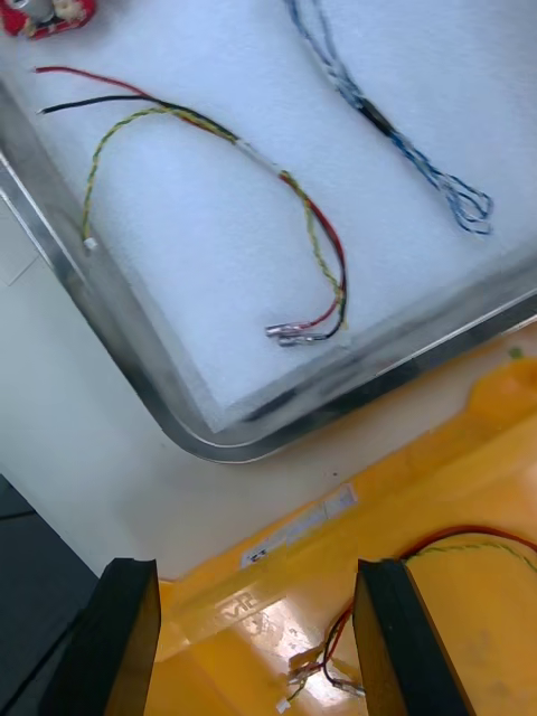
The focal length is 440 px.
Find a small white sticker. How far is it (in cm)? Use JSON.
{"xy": [344, 498], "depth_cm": 21.8}
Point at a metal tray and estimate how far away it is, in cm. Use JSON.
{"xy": [27, 177], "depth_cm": 20.0}
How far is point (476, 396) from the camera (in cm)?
21.8
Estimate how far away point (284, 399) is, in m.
0.224
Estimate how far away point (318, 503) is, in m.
0.239
